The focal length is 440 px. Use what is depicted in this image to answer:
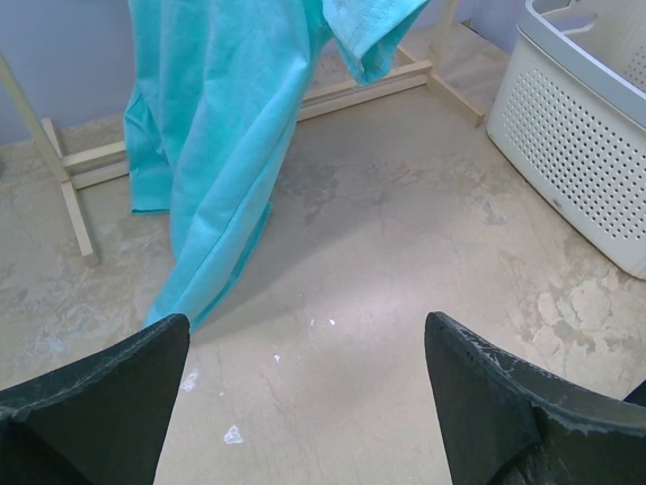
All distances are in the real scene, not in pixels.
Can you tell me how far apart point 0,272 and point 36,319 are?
3.28 inches

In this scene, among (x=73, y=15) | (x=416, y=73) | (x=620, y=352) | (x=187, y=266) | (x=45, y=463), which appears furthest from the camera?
(x=416, y=73)

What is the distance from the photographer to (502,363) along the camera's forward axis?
0.314ft

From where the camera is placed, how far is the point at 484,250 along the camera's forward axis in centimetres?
55.1

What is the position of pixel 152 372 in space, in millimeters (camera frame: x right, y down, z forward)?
(-46, 35, 118)

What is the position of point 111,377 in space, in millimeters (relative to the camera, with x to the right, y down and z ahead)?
(-46, 29, 95)

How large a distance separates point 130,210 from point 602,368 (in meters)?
0.582

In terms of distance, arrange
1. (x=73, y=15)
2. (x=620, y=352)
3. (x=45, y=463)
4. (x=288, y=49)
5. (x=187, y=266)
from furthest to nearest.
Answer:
(x=73, y=15)
(x=620, y=352)
(x=187, y=266)
(x=288, y=49)
(x=45, y=463)

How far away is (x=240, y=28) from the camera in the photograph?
349 mm

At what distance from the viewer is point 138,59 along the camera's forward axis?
0.513m

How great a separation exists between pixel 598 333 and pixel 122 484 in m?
0.531

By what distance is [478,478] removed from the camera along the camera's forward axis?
0.096 metres

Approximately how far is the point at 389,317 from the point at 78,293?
34.3 centimetres

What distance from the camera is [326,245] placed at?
0.542m

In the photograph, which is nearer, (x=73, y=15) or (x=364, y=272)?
(x=364, y=272)

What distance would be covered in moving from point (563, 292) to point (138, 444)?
0.530 meters

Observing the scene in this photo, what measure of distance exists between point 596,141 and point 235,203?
0.423 m

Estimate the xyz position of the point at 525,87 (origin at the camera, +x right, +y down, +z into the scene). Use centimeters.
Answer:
(26.9, -20.6, 57.6)

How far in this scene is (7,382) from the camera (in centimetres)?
41.9

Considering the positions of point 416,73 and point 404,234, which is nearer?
point 404,234

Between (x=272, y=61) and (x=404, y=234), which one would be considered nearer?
(x=272, y=61)

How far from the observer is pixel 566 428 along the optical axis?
6.1 centimetres

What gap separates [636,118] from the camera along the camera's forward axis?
17.42 inches
